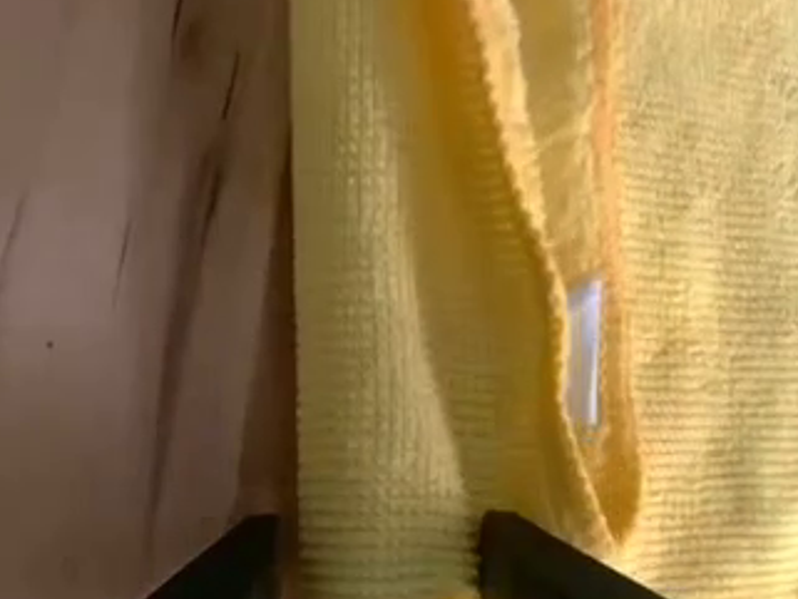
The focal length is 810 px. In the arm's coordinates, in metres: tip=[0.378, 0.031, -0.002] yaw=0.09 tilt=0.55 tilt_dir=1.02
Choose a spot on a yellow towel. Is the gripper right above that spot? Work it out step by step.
Yellow towel: at (764, 147)
Spot straight below the gripper: (381, 547)
Gap right in the image: about 0.075 m
Gap up in the image: about 0.067 m
Image right, in the arm's axes = (cos(yaw), sin(yaw)) = (cos(0.09), sin(0.09)) = (0.996, 0.090)
Image up, in the arm's axes = (-sin(yaw), cos(yaw)) = (-0.090, 0.996)
Move = gap right * image right + gap up * image up = 0.075 * (0.996, 0.090) + 0.067 * (-0.090, 0.996) = (0.069, 0.073) m
Goal = tip + move = (0.378, 0.031) + (0.069, 0.073) = (0.447, 0.104) m
Distance to move = sqrt(0.069^2 + 0.073^2) = 0.100 m
Lined up (within 0.02 m)? 0.100 >= 0.02, so no
